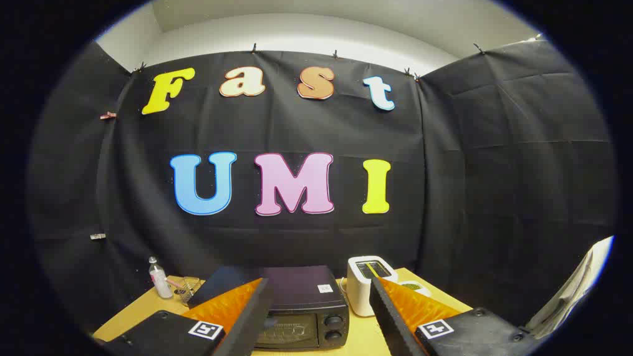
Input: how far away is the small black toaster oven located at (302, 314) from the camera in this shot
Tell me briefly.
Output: Close to 0.290 m.
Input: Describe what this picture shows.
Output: A wide-angle view past two orange-lined gripper fingers shows a dark appliance with knobs, a white device and a small bottle on a table, in front of a black curtain with colourful letters.
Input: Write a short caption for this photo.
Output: A gripper faces a tabletop in front of a black curtain decorated with bright letters.
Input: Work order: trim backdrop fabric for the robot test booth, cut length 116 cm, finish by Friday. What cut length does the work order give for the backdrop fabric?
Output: The work order gives a cut length of 116 cm.
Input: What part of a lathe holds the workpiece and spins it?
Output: The chuck.
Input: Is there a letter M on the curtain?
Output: Yes, there is.
